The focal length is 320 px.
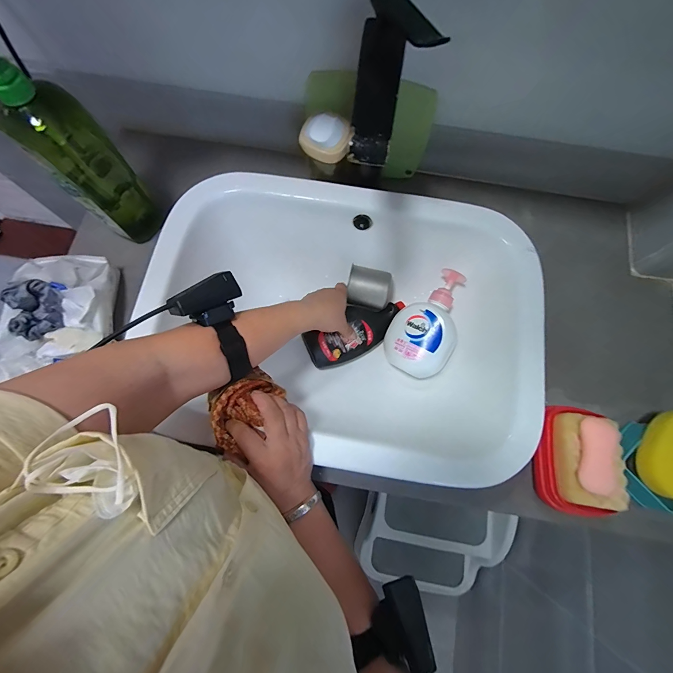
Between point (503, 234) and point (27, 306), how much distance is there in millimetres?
680

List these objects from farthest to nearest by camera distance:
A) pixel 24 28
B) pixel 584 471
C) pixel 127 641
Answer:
pixel 24 28 > pixel 584 471 > pixel 127 641

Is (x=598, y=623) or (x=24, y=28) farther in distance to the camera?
(x=598, y=623)

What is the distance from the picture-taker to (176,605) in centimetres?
16.8

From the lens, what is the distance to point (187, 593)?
0.576 feet

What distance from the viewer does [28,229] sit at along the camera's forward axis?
1.436 m

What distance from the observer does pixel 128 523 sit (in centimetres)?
17.7

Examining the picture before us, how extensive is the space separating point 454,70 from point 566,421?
684 mm

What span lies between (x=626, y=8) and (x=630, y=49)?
0.061m

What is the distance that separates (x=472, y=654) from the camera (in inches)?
37.31

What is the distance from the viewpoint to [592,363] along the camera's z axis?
582 millimetres

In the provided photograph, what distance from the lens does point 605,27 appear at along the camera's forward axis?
1.815 ft

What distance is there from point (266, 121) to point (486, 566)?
123.3 centimetres

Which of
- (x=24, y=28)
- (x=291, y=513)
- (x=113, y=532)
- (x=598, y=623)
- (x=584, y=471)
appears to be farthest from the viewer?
(x=598, y=623)

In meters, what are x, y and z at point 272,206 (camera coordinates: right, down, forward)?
(-0.099, -0.204, 0.502)

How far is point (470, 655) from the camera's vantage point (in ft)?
3.126

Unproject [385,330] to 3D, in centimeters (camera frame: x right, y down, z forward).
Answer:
(8.1, -1.0, 53.1)

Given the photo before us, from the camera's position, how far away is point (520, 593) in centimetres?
79.5

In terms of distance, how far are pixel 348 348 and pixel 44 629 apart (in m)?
0.433

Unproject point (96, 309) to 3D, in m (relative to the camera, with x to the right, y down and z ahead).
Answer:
(-0.343, -0.038, 0.457)

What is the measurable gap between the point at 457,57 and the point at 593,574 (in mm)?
1026

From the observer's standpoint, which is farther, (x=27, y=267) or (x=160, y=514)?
(x=27, y=267)

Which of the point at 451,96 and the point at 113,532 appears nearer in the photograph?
the point at 113,532
